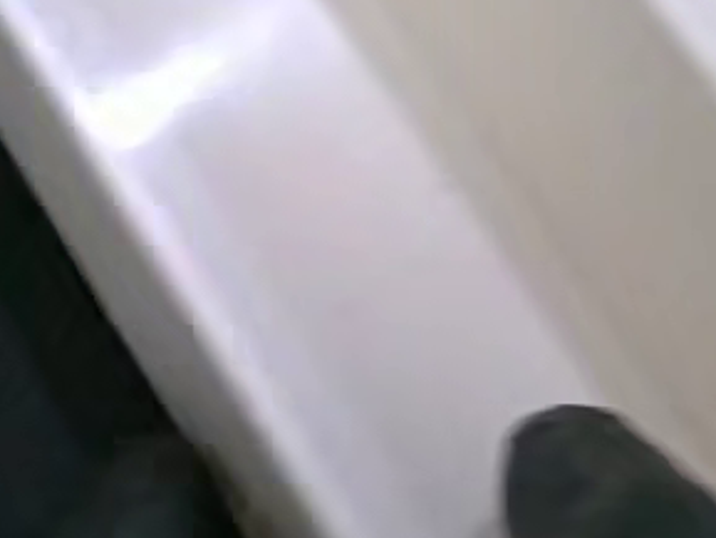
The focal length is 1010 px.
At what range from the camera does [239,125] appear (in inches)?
4.96

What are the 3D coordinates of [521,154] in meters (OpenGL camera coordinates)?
(0.022, 0.015, -0.139)

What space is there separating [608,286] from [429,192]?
0.086ft

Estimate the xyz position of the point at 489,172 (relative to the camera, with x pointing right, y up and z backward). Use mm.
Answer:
(17, 13, -138)

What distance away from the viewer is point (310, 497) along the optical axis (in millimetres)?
85

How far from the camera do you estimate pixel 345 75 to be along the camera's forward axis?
0.136 metres

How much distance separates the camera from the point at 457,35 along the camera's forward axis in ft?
0.472

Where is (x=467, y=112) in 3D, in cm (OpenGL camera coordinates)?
(1.4, 2.1, -14.0)

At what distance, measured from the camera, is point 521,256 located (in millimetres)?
135

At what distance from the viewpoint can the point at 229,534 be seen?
0.291 ft

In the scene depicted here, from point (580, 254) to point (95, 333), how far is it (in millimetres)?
64

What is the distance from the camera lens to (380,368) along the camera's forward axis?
0.120 m

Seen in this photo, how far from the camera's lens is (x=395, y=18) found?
0.142 metres

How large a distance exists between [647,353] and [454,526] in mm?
41

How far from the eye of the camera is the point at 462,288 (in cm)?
13.1
